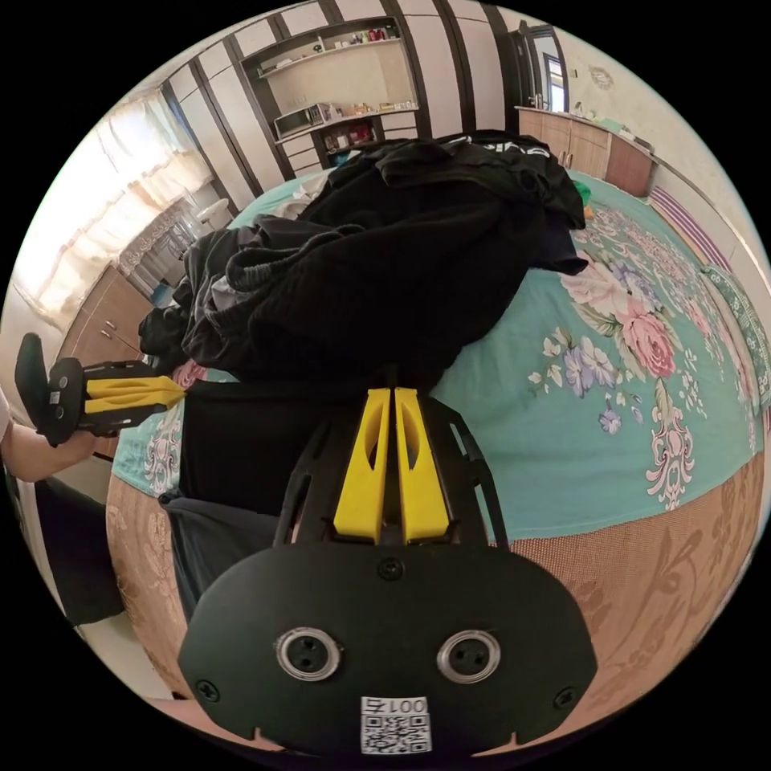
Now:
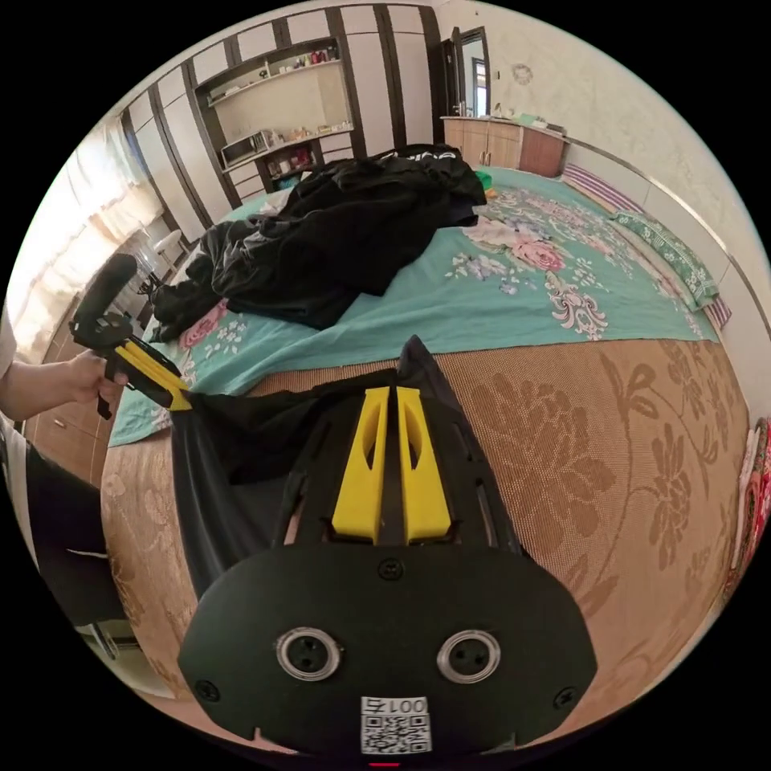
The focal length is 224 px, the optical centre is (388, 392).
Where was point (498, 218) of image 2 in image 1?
[602, 258]
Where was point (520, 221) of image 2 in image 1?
[626, 269]
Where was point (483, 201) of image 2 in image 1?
[581, 225]
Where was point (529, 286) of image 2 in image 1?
[635, 414]
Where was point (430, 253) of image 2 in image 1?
[512, 321]
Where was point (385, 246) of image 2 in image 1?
[441, 311]
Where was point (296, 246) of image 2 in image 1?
[271, 326]
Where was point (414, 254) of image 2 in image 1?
[488, 323]
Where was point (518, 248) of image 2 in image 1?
[629, 327]
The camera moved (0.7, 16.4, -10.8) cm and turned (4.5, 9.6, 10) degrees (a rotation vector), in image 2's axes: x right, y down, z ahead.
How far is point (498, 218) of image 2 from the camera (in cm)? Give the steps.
In image 1: (602, 258)
Lens distortion: too large to triangulate
Estimated depth ≈ 41.1 cm
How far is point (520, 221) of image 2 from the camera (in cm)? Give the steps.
In image 1: (626, 269)
Lens distortion: too large to triangulate
Estimated depth ≈ 40.7 cm
